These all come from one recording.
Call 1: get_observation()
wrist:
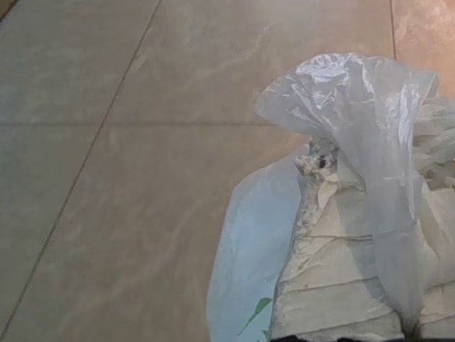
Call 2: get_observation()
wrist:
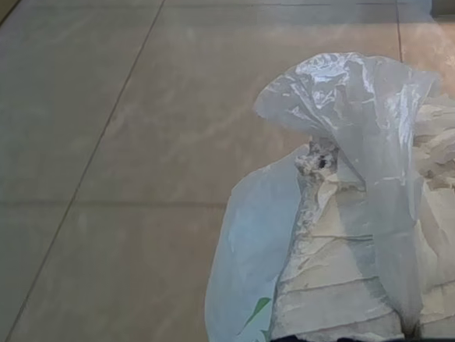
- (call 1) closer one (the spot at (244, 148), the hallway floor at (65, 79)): the spot at (244, 148)
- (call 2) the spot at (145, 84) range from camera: 1.193m
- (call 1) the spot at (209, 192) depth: 0.966m
